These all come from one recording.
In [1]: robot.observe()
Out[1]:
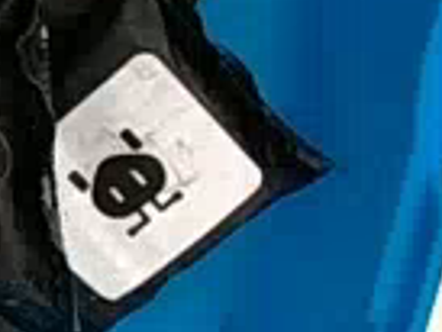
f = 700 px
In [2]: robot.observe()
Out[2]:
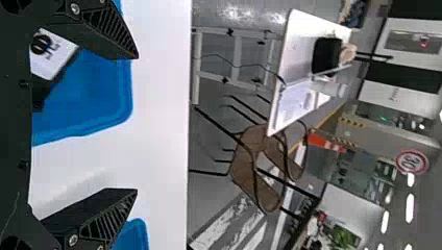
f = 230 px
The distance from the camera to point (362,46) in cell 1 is 0.216 m.
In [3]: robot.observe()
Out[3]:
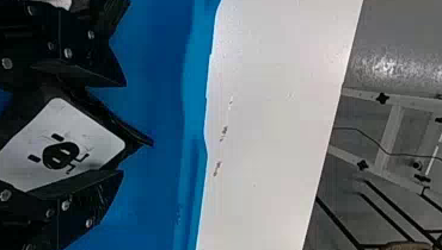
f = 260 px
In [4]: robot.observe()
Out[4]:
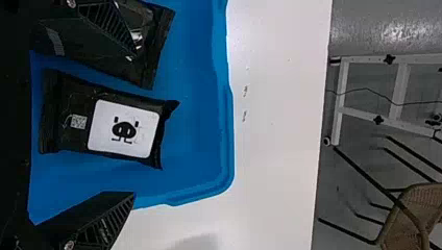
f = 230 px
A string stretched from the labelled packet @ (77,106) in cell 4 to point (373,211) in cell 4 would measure 2.182 m.
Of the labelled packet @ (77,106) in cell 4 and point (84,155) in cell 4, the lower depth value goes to the labelled packet @ (77,106) in cell 4.
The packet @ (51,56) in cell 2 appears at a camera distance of 0.263 m.
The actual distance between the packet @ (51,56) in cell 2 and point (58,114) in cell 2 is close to 0.074 m.
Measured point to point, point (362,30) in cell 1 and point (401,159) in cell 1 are 0.042 m apart.
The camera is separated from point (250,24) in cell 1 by 0.241 m.
